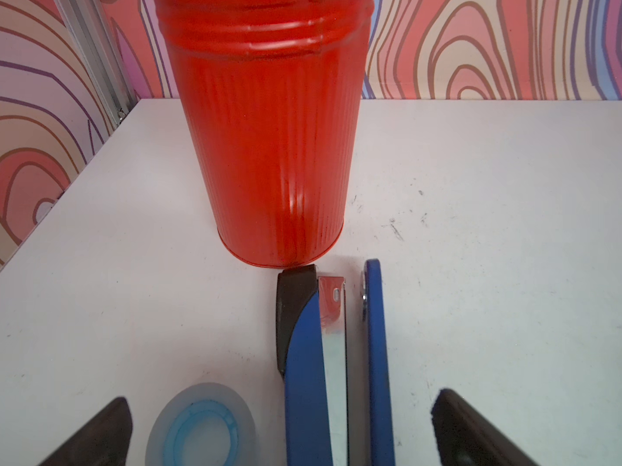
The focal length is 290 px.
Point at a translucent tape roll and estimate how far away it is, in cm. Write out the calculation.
Pixel: (201, 449)
Edge pixels: (146, 448), (256, 448)
Span in pixels = 256 - 146 = 110 px
Physical span ≈ 5.3 cm
Distance = focal length · physical span / span in pixels = 290 · 5.3 / 110 = 14.0 cm
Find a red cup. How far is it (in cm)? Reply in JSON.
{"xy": [268, 54], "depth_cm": 11.4}
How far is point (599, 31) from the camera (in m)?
0.319
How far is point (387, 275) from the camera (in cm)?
20.7
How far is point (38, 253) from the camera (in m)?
0.239
